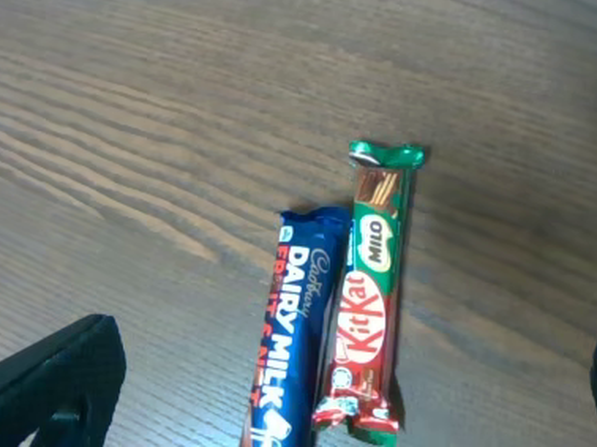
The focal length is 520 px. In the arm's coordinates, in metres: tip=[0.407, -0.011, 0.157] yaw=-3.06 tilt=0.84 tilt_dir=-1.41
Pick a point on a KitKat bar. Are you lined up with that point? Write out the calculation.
KitKat bar: pixel (354, 405)
Spot straight below the gripper: (380, 359)
Gap right in the picture ≈ -0.012 m
Gap up in the picture ≈ -0.020 m
Picture right, in the arm's axes = (cos(yaw), sin(yaw)) = (cos(-3.06), sin(-3.06)) = (-0.997, -0.082)
Picture up, in the arm's axes = (-sin(yaw), cos(yaw)) = (0.082, -0.997)
Move = gap right × picture right + gap up × picture up = -0.012 × (-0.997, -0.082) + (-0.020) × (0.082, -0.997) = (0.010, 0.021) m
Target = tip + move = (0.407, -0.011) + (0.010, 0.021) = (0.417, 0.010) m
Distance to move = √(0.010² + 0.021²) = 0.023 m
Lined up (within 0.02 m)? 0.023 ≥ 0.02, so no
